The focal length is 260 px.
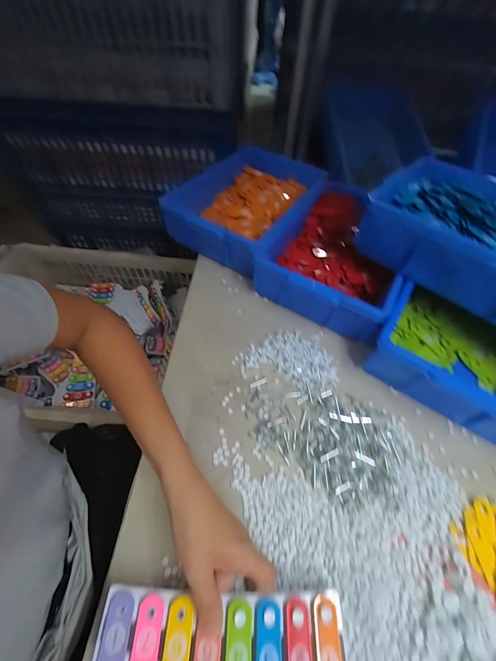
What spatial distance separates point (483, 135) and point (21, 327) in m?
0.979

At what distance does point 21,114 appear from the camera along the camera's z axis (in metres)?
0.774

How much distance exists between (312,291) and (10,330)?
392 mm

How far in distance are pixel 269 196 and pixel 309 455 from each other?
57.5cm

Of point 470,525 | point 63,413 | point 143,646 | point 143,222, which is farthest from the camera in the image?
point 143,222

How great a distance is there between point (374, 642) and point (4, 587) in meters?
0.356

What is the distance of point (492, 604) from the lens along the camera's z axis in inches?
11.46

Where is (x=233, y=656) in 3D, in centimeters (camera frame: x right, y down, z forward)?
(-1.3, 28.6, 23.6)

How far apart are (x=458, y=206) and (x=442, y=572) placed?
53.6 cm

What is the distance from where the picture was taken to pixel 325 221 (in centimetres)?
59.0

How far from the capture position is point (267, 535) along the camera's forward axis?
0.316 m

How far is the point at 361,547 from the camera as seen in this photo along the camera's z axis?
1.020 feet

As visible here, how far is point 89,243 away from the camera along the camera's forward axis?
3.949ft

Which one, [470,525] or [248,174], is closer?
[470,525]

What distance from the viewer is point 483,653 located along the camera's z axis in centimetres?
26.2

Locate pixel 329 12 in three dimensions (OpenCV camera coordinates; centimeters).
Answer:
(19.3, -75.5, 61.5)

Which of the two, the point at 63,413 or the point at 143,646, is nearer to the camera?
the point at 143,646

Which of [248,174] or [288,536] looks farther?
[248,174]

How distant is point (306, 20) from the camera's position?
23.06 inches

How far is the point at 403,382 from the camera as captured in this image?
40.7 centimetres

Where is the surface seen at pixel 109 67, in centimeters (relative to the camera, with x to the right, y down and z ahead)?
(-36.2, -68.8, 67.6)

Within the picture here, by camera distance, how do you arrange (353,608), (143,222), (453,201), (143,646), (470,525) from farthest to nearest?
(143,222)
(453,201)
(470,525)
(353,608)
(143,646)

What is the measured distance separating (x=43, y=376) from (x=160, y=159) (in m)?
0.814
